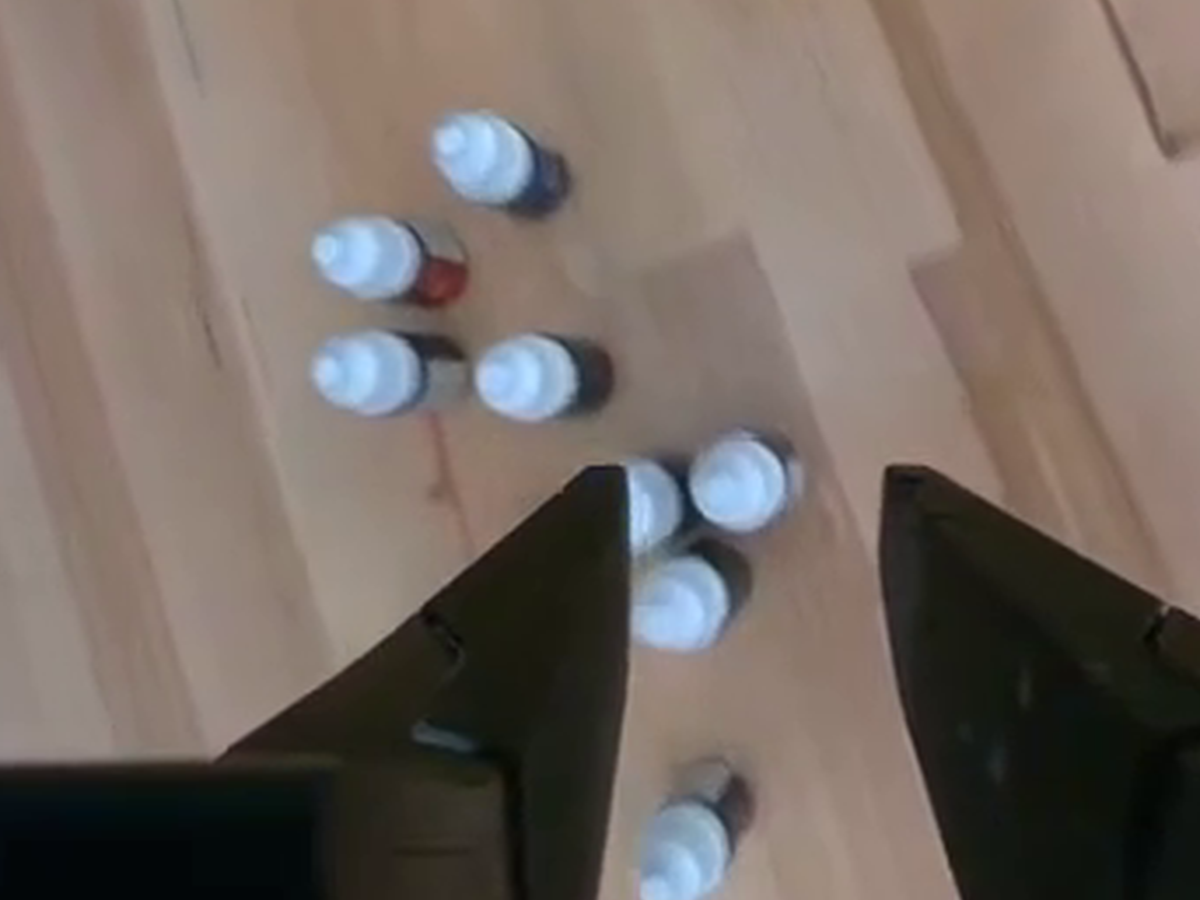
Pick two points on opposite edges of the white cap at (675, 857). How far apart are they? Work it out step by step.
Physical size ~ 1.7 cm
Endpoints: (641, 857), (729, 857)
Apparent size = 729 - 641 = 88 px
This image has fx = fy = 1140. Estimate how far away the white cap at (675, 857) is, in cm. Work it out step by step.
Distance = focal length * physical size / apparent size = 1140 * 1.7 / 88 = 22.0 cm
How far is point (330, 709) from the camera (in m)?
0.062
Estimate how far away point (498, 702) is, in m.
0.063
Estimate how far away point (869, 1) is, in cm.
25.5
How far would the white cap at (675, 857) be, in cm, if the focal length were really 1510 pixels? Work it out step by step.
Distance = focal length * physical size / apparent size = 1510 * 1.7 / 88 = 29.2 cm
